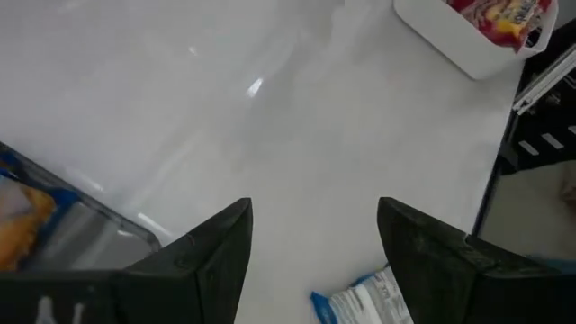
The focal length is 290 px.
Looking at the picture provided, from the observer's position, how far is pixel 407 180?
1.187 ft

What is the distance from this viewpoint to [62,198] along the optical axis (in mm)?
231

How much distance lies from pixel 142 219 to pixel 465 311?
0.262 meters

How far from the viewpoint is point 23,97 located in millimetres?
255

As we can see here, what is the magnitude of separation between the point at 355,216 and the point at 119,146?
251mm

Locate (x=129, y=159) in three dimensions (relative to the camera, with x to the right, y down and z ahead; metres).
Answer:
(-0.150, -0.005, 0.270)

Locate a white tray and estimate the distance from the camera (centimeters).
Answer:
(450, 49), 40.5 centimeters

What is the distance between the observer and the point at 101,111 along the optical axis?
27.3 centimetres

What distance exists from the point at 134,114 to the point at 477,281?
30.2 centimetres

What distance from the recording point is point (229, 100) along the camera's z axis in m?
0.317

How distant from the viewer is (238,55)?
334 mm

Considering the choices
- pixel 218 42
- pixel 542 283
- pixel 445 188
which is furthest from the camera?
pixel 445 188

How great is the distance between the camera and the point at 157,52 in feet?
1.002

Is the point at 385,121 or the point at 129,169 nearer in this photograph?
the point at 129,169

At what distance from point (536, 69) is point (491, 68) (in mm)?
154

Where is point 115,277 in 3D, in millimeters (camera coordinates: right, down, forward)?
(-22, 14, 36)

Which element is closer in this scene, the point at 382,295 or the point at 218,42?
the point at 382,295

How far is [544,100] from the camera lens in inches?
20.37
